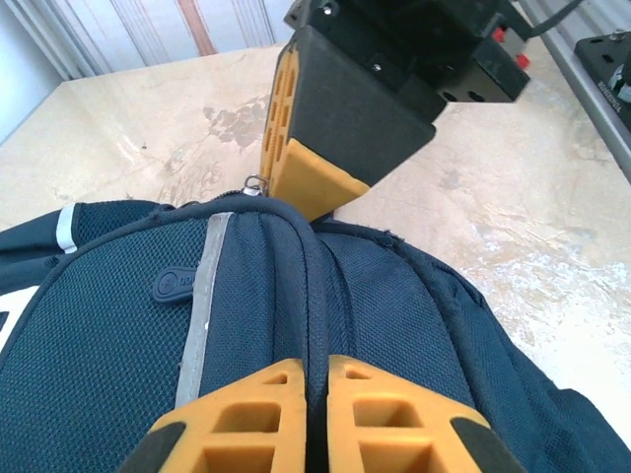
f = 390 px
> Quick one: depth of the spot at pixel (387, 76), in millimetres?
I'd estimate 128 mm.
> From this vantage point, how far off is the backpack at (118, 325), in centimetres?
Depth: 12.0 cm.
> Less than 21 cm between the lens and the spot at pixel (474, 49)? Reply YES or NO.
YES.
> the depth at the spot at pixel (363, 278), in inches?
Close to 4.9 in.
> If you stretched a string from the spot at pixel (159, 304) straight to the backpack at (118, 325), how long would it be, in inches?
It comes to 0.6 in.
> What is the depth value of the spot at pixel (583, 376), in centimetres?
Roughly 20.0 cm.
